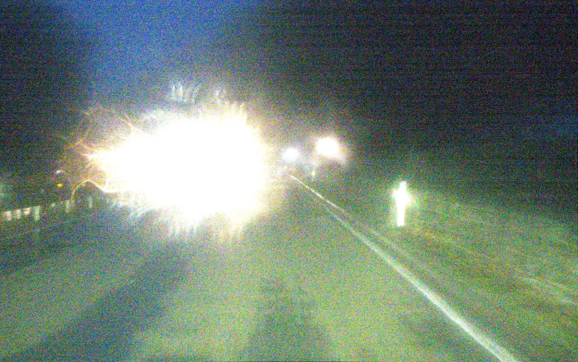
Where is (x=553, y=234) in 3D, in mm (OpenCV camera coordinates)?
(2907, 616, 11256)

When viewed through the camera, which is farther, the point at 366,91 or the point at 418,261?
the point at 366,91

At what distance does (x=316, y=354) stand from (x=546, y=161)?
495 centimetres

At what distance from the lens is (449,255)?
1556cm

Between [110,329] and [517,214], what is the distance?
603 centimetres

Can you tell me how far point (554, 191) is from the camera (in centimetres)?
1147

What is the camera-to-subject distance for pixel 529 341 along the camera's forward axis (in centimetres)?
904

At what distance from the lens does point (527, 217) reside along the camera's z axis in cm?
1230

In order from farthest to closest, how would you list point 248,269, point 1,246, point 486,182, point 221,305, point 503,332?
point 1,246 > point 486,182 > point 248,269 > point 221,305 > point 503,332

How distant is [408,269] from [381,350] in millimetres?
6385

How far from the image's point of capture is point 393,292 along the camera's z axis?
12124mm

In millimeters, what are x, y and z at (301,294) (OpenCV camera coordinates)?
(162, 1339, 11893)

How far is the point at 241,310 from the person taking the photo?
1038cm

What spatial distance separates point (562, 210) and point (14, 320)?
5744mm

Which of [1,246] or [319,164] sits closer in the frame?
[1,246]

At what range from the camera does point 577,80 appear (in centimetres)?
2128

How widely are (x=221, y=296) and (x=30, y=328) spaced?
2728 millimetres

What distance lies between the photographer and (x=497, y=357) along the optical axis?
8.11 metres

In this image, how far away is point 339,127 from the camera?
60.2m

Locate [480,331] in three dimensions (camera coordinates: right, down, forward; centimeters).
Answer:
(177, 140, 945)

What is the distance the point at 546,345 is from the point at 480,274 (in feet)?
15.3

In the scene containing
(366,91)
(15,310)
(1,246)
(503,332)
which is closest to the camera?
(503,332)
